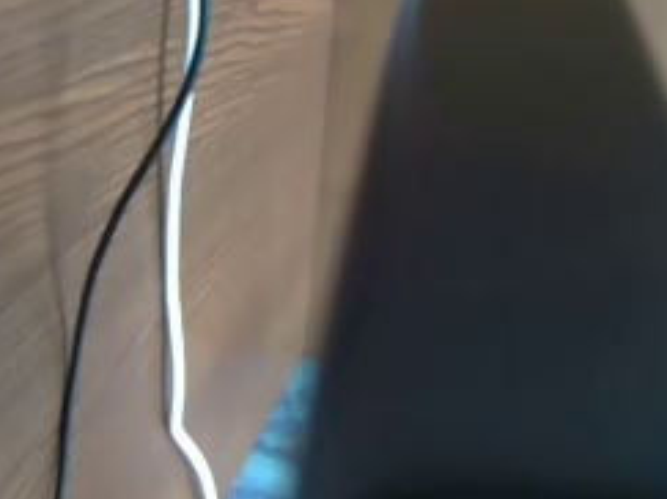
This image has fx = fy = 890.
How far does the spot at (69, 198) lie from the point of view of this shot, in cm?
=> 41.5 centimetres
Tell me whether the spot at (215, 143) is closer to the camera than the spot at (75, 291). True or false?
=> false
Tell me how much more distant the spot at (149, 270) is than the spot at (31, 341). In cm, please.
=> 11.7 centimetres
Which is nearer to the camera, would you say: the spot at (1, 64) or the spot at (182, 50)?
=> the spot at (1, 64)
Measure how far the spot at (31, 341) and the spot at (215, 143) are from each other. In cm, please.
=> 22.0 centimetres
